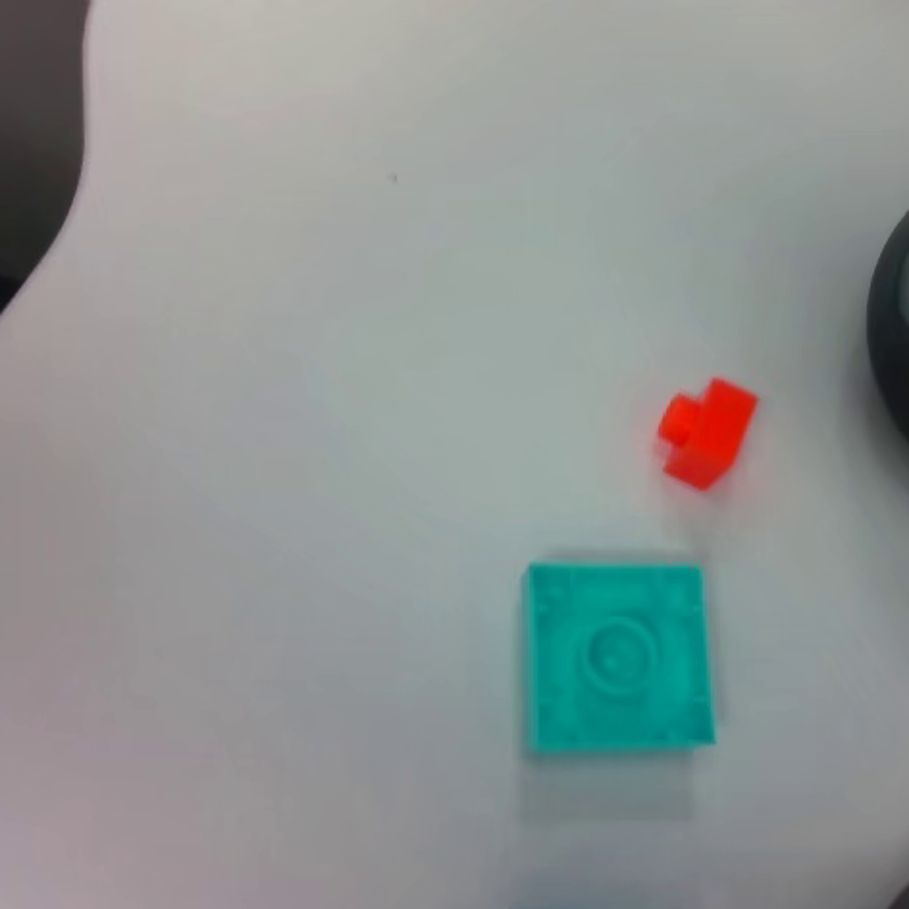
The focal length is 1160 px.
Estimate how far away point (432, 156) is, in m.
0.235
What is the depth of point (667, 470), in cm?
22.4
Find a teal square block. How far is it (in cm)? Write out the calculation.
Pixel: (617, 655)
Edges: (619, 563), (619, 753)
Span in the image = 753 - 563 = 190 px
Physical span ≈ 3.3 cm
Distance from the camera = focal length · physical span / span in the image = 1160 · 3.3 / 190 = 20.1 cm
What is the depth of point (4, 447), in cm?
20.0
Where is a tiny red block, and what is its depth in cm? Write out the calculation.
Pixel: (709, 430)
Edges: (681, 482), (722, 380)
Span in the image = √((722 - 681)² + (482 - 380)²) = 110 px
Physical span ≈ 2.1 cm
Distance from the camera = focal length · physical span / span in the image = 1160 · 2.1 / 110 = 22.1 cm
